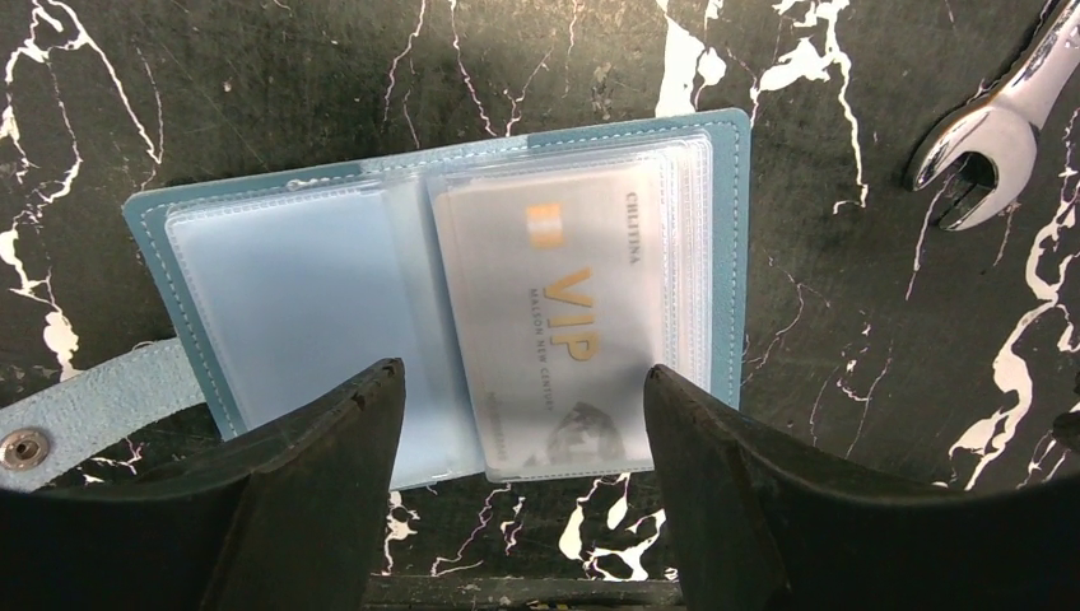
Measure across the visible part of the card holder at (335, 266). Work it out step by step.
Physical size ≈ 15.6 cm
Opposite edges: (187, 351), (744, 282)
Size in the image = √((744 - 187)² + (351 - 282)²) = 561 px
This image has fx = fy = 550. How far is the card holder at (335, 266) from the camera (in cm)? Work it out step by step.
Depth = focal length × physical size / size in the image = 550 × 15.6 / 561 = 15.3 cm
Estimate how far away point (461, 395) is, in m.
0.16
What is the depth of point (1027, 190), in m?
0.17
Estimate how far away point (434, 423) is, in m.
0.16
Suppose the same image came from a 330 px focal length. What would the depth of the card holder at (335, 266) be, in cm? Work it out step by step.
Depth = focal length × physical size / size in the image = 330 × 15.6 / 561 = 9.2 cm
